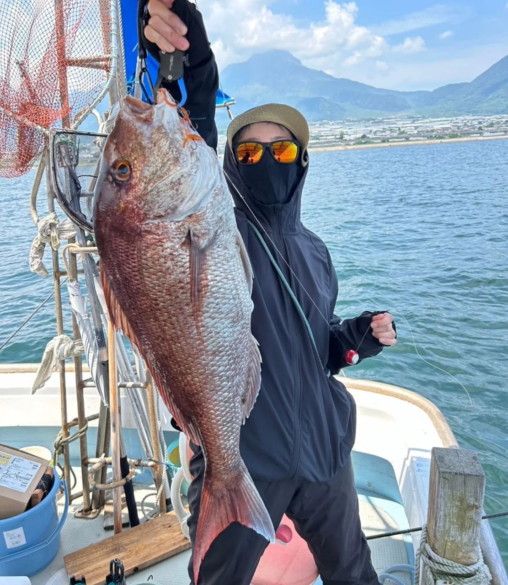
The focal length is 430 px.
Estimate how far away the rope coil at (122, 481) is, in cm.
281.8
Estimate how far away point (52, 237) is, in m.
2.63
